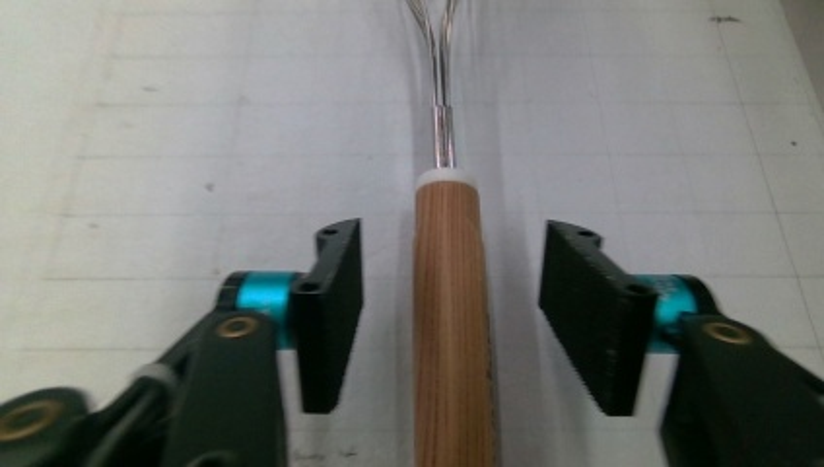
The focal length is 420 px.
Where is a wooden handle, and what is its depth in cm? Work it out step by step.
Position in the image: (453, 370)
Edge pixels: (415, 324), (489, 323)
Apparent span = √((489 - 415)² + (324 - 323)²) = 74 px
Physical span ≈ 1.7 cm
Distance from the camera = focal length · physical span / apparent span = 420 · 1.7 / 74 = 9.6 cm
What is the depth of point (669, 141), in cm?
13.4
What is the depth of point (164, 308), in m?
0.116
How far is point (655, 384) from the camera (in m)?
0.099
